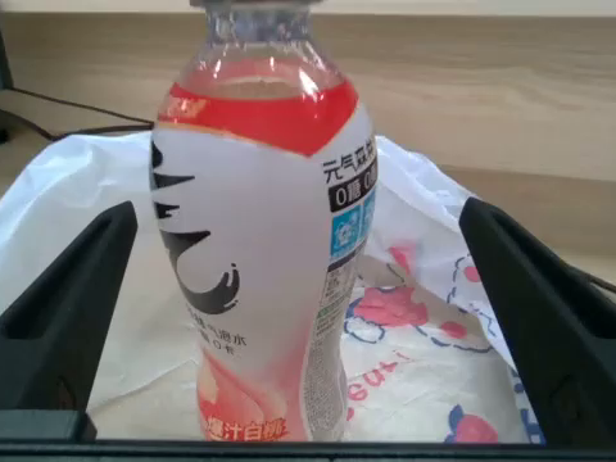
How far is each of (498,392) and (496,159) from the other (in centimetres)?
28.1

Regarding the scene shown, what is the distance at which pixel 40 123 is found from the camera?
0.495 metres

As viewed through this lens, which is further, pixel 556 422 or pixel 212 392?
pixel 212 392

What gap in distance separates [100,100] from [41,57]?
0.248 ft

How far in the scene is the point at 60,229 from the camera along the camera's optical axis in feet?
0.565

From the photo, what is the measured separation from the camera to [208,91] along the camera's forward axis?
3.65 inches

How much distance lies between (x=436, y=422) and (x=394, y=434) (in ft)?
0.077

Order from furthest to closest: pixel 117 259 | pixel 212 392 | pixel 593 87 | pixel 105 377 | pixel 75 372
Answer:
pixel 593 87 → pixel 105 377 → pixel 212 392 → pixel 117 259 → pixel 75 372

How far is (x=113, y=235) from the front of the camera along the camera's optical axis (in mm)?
96

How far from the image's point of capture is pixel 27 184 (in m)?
0.162

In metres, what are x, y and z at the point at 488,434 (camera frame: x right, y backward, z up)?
(0.087, -0.212, -0.099)

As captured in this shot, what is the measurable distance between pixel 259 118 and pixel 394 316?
0.693 ft

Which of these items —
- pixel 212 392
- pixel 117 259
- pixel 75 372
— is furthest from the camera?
pixel 212 392

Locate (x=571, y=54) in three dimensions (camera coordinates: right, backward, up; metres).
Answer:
(0.221, -0.370, 0.149)

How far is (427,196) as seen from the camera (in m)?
0.266

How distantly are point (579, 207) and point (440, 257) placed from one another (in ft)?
0.681

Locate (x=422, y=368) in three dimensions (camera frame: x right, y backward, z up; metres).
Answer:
(0.065, -0.243, -0.078)

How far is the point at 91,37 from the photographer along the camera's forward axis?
16.50 inches

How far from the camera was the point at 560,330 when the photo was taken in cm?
8.3

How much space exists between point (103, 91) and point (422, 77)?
346 mm

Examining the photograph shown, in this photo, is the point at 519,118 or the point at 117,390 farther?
the point at 519,118

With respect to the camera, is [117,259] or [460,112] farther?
[460,112]

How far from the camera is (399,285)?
288 millimetres
